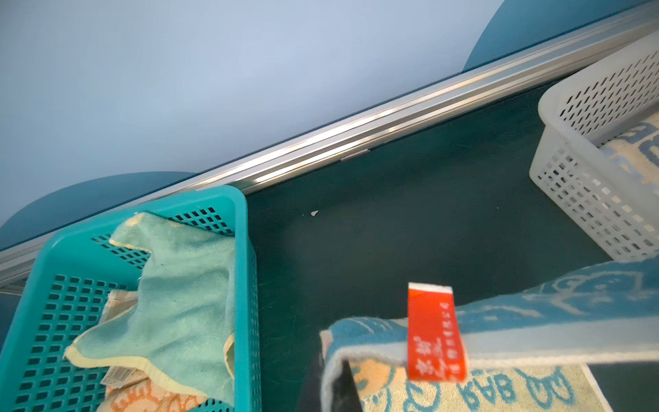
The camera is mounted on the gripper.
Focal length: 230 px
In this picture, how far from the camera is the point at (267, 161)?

Around 28.5 centimeters.

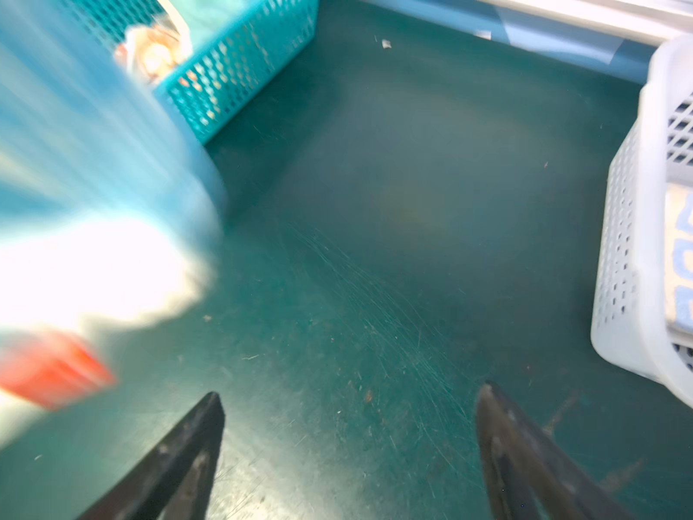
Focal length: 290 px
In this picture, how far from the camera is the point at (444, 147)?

Around 32.4 centimeters.

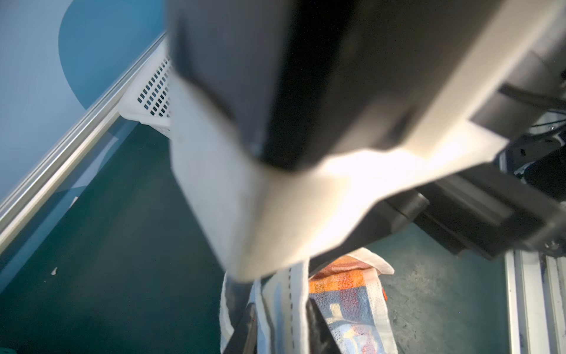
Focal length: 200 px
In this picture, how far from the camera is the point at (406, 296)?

Around 27.3 centimeters.

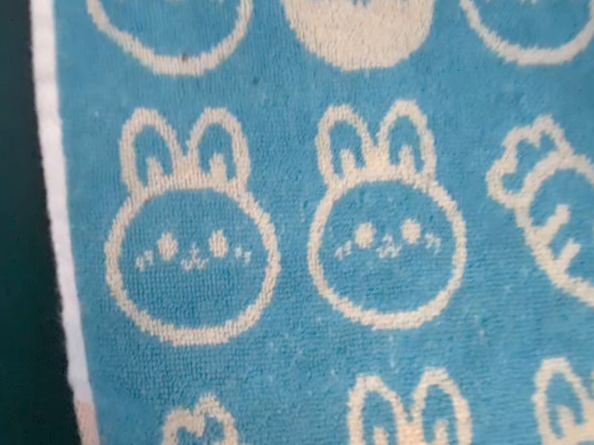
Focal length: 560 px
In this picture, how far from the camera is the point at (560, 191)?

Around 20.5 centimeters.

